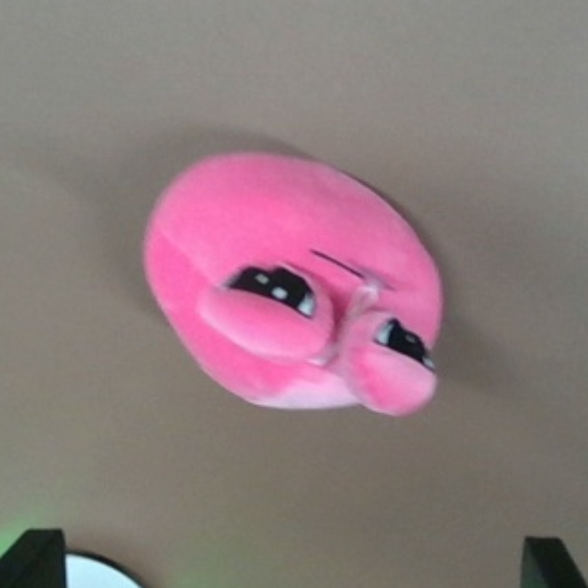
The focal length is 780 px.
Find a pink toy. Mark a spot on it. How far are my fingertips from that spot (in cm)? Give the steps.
Where the fingertips would meet: pixel (293, 583), depth: about 16.4 cm
Pink toy: pixel (294, 284), depth: about 37.6 cm
Forward = object depth - fingertip depth = 37.6 - 16.4 = 21.2 cm
Right of the fingertips: about -1.3 cm
Down from the fingertips: about -6.6 cm
Straight-line distance = sqrt(forward^2 + right^2 + down^2) = sqrt(21.2^2 + (-1.3)^2 + (-6.6)^2) = 22.2 cm
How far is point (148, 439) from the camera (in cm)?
58.9
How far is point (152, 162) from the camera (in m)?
0.509
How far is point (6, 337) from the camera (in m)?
0.561
